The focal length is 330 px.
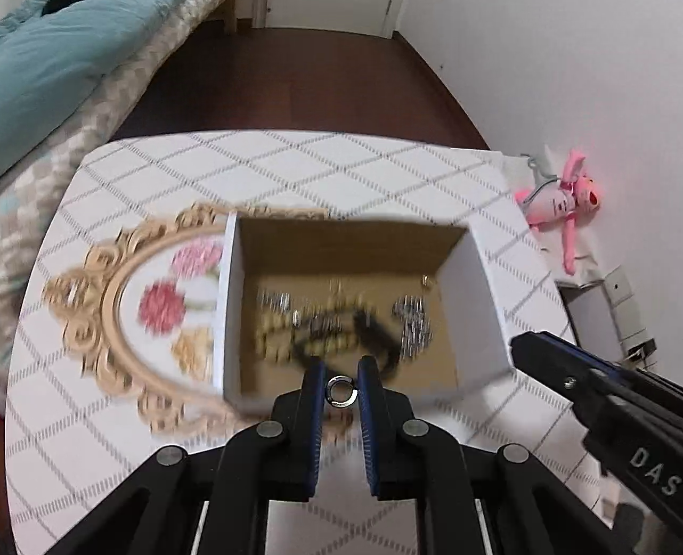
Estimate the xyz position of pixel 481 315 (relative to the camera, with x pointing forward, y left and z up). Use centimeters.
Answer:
(22.2, -10.2, -2.8)

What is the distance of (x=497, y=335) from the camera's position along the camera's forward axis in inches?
7.94

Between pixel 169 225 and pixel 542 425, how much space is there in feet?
1.299

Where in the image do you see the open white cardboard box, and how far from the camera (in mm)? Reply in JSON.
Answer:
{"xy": [480, 302], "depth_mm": 224}

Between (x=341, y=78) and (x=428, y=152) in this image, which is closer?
(x=428, y=152)

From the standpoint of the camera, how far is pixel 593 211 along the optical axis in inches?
26.46

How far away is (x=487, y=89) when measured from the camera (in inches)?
41.22

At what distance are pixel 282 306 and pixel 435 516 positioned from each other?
221mm

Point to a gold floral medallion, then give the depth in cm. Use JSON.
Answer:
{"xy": [134, 307], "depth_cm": 23.1}

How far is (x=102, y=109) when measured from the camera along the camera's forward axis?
365 mm

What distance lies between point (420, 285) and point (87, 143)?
1.588ft

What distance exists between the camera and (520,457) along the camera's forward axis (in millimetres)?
56

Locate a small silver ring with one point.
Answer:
(342,391)

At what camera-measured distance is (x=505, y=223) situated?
35.7 cm

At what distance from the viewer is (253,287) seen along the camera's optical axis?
25.8 centimetres

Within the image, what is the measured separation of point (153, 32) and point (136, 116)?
673mm

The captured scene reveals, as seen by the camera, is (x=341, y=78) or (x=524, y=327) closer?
(x=524, y=327)

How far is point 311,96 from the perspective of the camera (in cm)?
121.7

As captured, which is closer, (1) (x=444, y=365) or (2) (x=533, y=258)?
(1) (x=444, y=365)

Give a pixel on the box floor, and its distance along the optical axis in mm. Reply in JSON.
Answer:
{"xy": [341, 359], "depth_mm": 240}

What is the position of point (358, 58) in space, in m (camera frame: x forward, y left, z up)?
(1.525, -0.096, 1.217)
